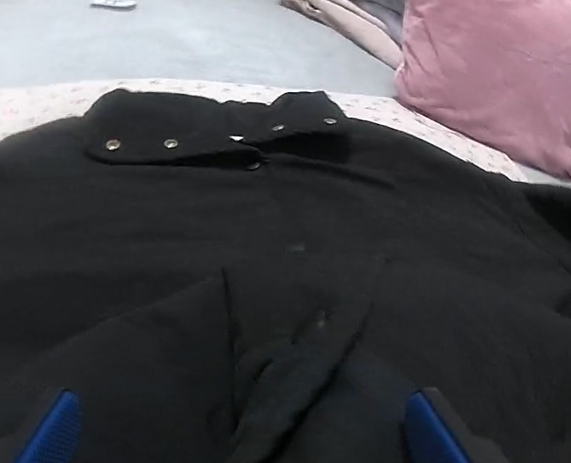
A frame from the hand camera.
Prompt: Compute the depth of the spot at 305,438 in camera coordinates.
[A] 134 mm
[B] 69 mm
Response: [A] 134 mm

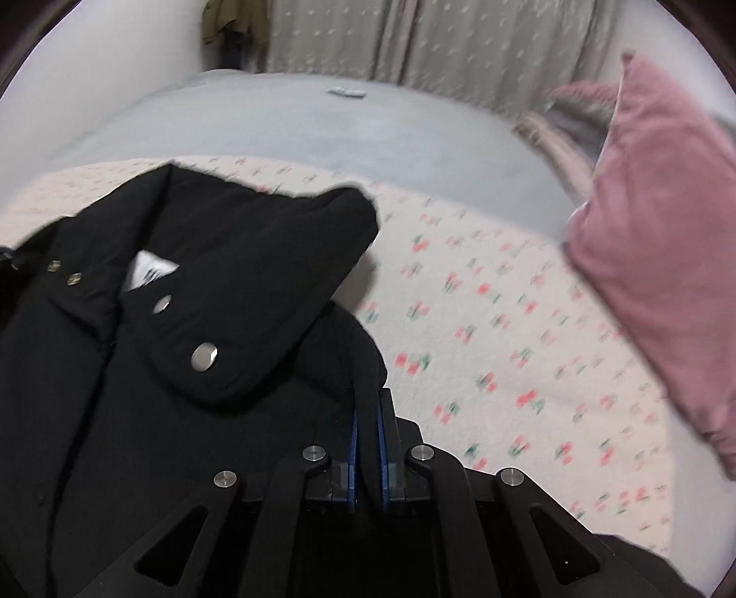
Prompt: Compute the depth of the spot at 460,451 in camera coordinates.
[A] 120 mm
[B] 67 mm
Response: [A] 120 mm

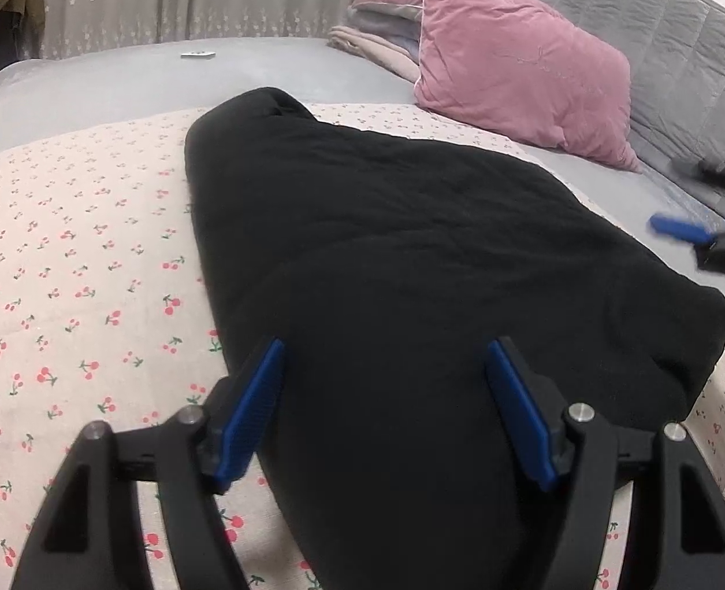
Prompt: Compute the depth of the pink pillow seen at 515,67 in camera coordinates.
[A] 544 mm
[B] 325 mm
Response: [A] 544 mm

